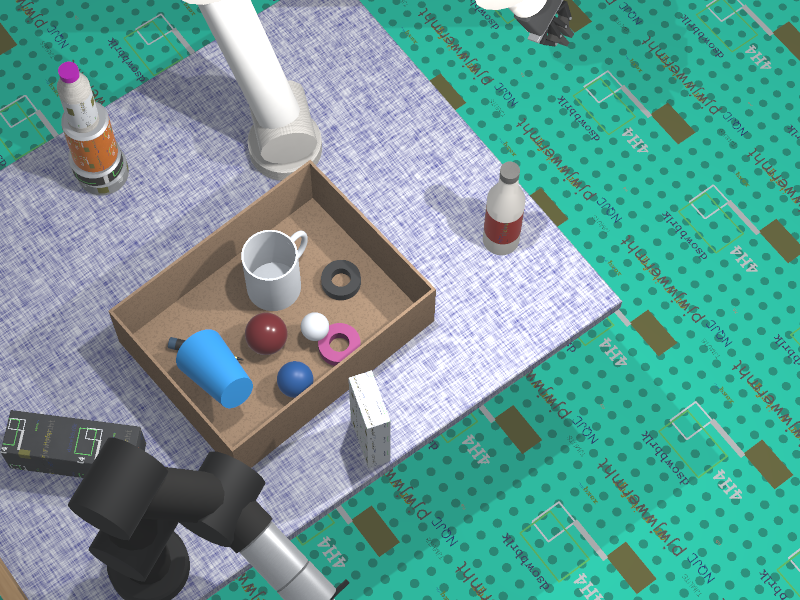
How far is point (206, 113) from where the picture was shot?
294.1 cm

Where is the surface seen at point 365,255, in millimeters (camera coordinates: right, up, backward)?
(-56, 72, -2829)

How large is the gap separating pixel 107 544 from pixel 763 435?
154.9cm

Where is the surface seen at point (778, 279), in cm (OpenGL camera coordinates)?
(78.2, 4.2, -361.3)

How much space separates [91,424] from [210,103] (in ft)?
2.055

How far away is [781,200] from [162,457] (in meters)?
1.605

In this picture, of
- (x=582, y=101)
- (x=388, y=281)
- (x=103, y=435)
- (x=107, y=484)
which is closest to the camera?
(x=107, y=484)

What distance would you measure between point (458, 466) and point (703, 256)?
0.691 m

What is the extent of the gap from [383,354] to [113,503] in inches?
25.19

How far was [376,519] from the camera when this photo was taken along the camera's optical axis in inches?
133.60

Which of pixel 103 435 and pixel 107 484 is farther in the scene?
pixel 103 435

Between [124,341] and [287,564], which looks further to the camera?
[124,341]

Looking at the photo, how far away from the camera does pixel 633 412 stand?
3489 mm

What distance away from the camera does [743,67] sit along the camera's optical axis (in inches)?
150.61

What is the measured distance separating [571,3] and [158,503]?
198.5 centimetres

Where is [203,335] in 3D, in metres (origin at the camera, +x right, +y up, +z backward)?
(-0.300, -0.054, -2.675)

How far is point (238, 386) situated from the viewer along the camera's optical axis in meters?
2.634

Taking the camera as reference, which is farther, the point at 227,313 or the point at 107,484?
the point at 227,313

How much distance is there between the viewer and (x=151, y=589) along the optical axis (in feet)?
8.417

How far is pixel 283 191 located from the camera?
2774 mm

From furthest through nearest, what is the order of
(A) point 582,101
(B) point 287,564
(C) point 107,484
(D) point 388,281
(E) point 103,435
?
(A) point 582,101, (D) point 388,281, (E) point 103,435, (B) point 287,564, (C) point 107,484

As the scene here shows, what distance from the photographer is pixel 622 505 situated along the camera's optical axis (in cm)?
340.8

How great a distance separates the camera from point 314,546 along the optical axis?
3370mm
